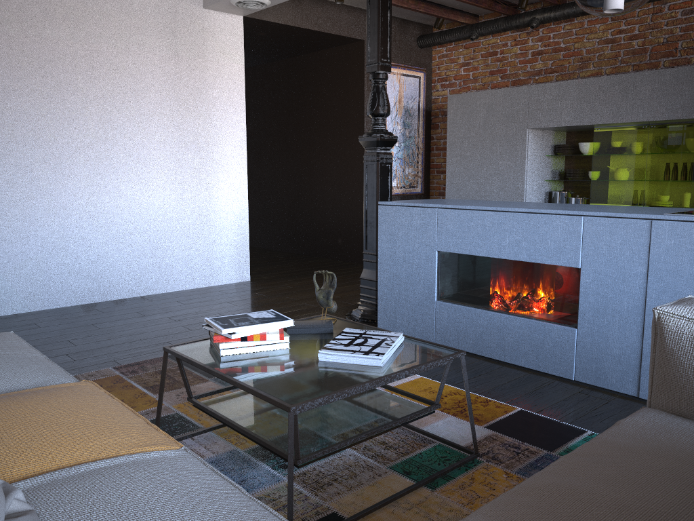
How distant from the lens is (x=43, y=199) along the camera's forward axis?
4.47 meters

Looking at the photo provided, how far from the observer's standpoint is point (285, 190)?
773cm

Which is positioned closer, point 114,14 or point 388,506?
point 388,506

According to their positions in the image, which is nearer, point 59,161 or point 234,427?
point 234,427

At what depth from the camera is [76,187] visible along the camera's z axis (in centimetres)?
462

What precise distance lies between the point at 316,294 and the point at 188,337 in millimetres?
1582

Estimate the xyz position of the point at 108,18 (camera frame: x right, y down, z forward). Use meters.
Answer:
(-1.84, -1.89, 4.64)

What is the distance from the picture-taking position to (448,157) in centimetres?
624

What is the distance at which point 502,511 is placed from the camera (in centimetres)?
117

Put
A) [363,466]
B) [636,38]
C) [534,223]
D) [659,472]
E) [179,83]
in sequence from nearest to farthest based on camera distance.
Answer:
[659,472]
[363,466]
[534,223]
[179,83]
[636,38]

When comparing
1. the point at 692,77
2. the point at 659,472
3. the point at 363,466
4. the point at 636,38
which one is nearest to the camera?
the point at 659,472

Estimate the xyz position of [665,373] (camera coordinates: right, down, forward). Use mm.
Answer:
(879, 300, 1656)

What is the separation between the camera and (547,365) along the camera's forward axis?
3.05 metres

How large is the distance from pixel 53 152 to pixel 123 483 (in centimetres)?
392

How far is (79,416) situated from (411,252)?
2.41m

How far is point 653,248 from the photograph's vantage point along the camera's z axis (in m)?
2.60

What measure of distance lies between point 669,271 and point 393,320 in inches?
66.8

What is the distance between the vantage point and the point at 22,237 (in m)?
4.40

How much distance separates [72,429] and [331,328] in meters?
1.06

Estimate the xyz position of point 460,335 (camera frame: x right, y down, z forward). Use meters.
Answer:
(0.65, 0.41, 3.44)

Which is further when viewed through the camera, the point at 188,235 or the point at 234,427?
the point at 188,235

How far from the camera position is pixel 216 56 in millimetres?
5277

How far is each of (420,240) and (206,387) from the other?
1509 millimetres
